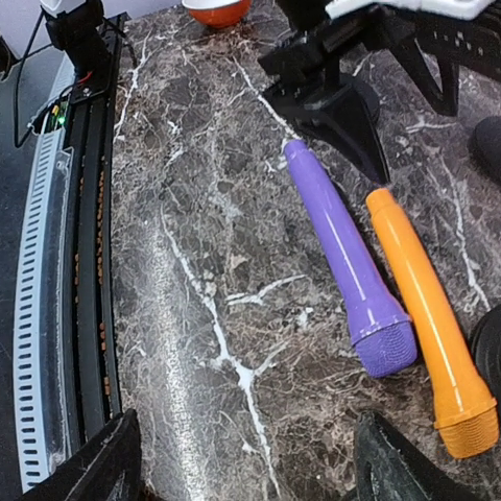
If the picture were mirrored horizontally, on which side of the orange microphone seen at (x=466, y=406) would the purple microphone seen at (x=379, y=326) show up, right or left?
right

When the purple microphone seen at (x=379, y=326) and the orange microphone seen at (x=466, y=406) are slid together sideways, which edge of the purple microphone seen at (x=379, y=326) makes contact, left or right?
right

